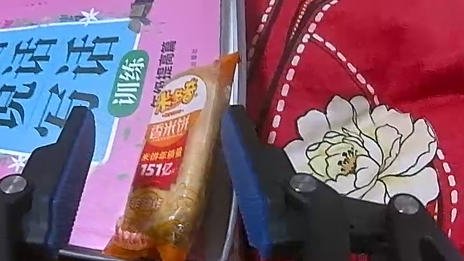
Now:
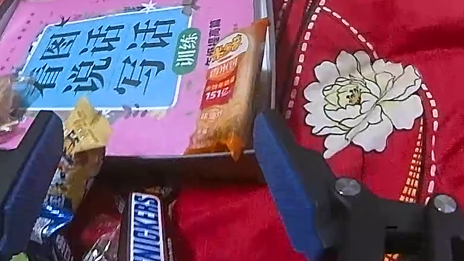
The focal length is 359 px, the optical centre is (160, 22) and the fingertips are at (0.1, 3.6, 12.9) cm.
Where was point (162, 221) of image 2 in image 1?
out of view
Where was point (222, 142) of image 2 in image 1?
[158, 249]
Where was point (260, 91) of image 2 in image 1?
[216, 175]
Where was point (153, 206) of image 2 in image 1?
out of view
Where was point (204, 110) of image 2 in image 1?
[138, 191]
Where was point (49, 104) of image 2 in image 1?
out of view
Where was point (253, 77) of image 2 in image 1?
[208, 151]
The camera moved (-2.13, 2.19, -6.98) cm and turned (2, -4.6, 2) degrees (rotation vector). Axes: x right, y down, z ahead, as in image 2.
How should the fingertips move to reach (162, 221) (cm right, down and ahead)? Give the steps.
In image 1: out of view, so can't triangulate
Depth: about 16.4 cm
Right of the camera: about 0.1 cm
Down from the camera: about 10.2 cm
From the fingertips = (right, down, depth) - fingertips = (0.1, 10.2, 16.4) - (0.1, 3.6, 12.9) = (0.0, 6.6, 3.5) cm
Would closing now pinch that exact spot? no
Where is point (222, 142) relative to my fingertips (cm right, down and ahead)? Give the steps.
In image 1: (158, 249)
Lens distortion: too large to triangulate
Depth: about 17.7 cm
Right of the camera: about 3.2 cm
Down from the camera: about 6.2 cm
From the fingertips = (right, down, depth) - fingertips = (3.2, 6.2, 17.7) - (0.1, 3.6, 12.9) = (3.1, 2.6, 4.8) cm
Would closing now pinch that exact spot? no
